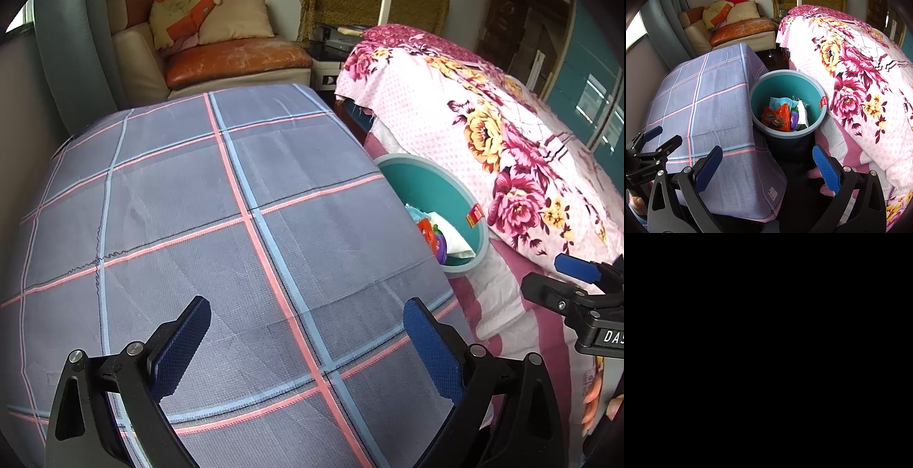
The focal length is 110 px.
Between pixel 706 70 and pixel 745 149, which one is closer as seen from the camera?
pixel 745 149

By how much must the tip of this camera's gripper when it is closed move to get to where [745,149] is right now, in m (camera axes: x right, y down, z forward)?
(-0.042, 0.025, 0.065)

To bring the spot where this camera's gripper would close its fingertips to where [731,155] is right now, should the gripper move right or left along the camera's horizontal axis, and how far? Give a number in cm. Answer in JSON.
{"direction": "left", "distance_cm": 7.0}

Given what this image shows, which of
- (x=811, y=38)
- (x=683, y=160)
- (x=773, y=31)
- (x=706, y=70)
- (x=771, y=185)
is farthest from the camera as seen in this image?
(x=773, y=31)

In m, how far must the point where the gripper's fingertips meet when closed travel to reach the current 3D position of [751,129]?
0.096

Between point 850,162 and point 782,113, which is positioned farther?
point 782,113

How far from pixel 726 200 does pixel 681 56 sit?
1042 millimetres

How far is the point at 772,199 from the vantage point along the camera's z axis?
195 millimetres

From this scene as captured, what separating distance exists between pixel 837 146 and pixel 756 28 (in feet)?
3.549

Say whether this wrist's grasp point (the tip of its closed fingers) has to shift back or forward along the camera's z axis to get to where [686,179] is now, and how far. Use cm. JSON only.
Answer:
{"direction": "back", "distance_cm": 7.8}

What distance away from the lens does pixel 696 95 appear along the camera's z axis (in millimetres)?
282

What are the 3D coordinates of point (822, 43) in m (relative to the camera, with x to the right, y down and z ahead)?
(0.169, -0.225, 0.256)

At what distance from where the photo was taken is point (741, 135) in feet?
0.681

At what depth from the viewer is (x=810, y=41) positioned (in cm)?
29.8

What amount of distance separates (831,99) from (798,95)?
0.501 feet

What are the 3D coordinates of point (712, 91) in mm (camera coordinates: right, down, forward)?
(-155, -69, 277)

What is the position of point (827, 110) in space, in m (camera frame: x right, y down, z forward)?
(0.181, -0.017, 0.297)

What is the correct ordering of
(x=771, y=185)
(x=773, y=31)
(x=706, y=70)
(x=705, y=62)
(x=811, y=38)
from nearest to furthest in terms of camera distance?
(x=771, y=185) < (x=811, y=38) < (x=706, y=70) < (x=705, y=62) < (x=773, y=31)

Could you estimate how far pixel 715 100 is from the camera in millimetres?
258

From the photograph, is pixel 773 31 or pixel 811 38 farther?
pixel 773 31

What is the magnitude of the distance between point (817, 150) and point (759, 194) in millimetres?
142

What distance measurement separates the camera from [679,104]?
27.8 cm

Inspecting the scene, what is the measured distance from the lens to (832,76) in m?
0.261

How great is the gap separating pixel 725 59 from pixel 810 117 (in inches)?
15.31

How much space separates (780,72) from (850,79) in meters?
0.231

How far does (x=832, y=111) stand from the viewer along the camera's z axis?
10.38 inches

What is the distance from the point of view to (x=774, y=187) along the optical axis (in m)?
0.246
